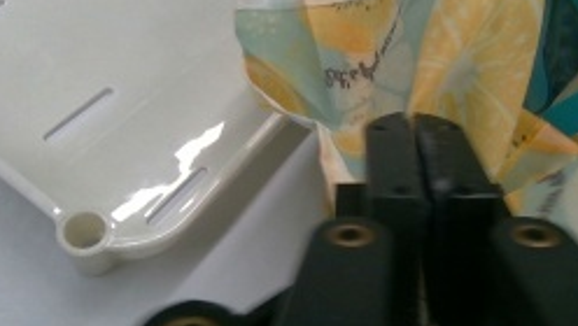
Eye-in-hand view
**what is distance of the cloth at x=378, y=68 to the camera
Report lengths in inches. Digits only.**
5.2

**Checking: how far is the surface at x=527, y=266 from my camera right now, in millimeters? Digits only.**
62

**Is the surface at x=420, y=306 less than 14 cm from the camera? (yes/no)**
Yes

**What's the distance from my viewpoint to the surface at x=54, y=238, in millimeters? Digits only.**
213

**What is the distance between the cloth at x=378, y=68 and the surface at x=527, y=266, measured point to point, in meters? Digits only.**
0.081

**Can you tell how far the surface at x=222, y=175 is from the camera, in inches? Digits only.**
9.3

